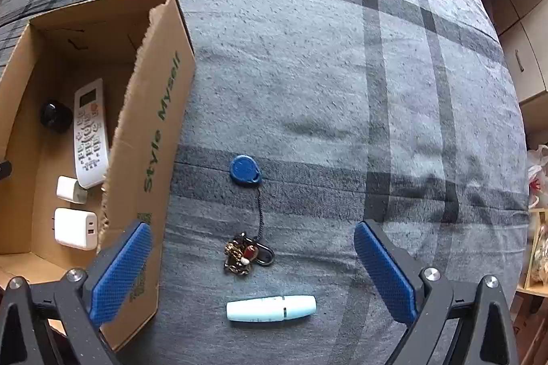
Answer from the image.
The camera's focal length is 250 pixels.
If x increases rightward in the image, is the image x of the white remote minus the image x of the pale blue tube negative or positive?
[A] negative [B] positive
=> A
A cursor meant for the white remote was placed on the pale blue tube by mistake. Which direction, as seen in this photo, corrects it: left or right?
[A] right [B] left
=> B
